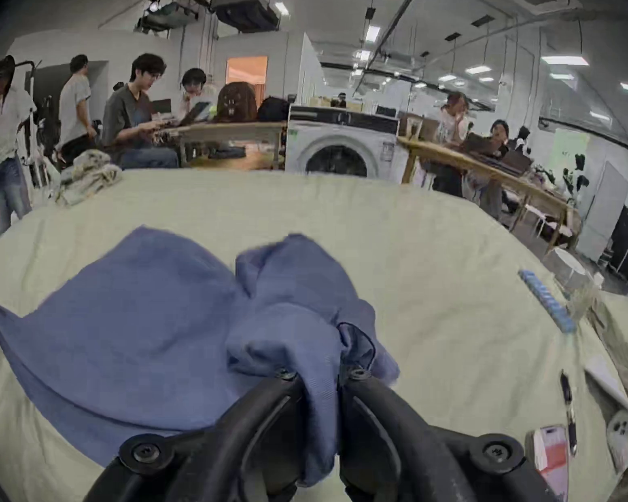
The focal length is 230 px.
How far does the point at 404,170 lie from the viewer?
1220mm

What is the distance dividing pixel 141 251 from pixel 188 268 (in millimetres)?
113

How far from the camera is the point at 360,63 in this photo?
17.942 ft

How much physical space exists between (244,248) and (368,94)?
7661mm

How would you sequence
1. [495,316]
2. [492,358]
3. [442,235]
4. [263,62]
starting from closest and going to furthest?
[492,358], [495,316], [442,235], [263,62]

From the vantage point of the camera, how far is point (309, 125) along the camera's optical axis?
3.597 feet

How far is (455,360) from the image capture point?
22.2 centimetres

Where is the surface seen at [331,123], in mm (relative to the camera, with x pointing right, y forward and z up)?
(87, 1076, 662)

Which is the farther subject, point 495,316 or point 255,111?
point 255,111

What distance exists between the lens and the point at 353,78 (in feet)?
19.009

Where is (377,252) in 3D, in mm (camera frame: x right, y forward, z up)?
(115, 406, -1)

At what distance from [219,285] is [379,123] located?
1.157 metres

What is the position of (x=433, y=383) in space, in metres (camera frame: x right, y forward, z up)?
(0.129, 0.199, -0.143)

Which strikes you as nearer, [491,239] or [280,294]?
[280,294]

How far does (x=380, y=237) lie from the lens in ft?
1.485

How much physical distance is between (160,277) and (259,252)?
145 mm

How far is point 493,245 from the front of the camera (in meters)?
0.507

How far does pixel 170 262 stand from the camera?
0.988ft

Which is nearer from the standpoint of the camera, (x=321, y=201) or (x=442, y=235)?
(x=442, y=235)

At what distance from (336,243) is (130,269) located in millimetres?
350

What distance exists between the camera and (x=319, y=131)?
1.109 m

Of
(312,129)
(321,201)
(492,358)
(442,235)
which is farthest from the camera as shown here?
(312,129)

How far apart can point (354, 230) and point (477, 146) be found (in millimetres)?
1504
